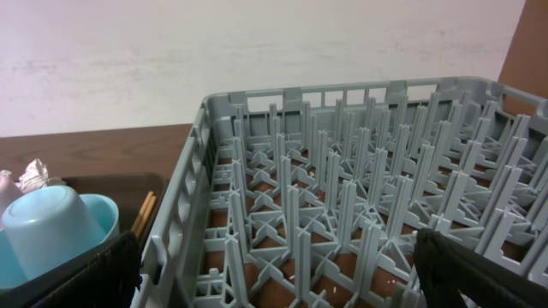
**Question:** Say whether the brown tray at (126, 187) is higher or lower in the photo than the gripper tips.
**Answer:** higher

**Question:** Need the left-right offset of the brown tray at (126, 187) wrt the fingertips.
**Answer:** left: 0.219 m

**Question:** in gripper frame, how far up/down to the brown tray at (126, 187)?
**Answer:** down: 0.148 m

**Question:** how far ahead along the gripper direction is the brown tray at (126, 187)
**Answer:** 0.281 m

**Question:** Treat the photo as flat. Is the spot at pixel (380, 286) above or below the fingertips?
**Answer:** below

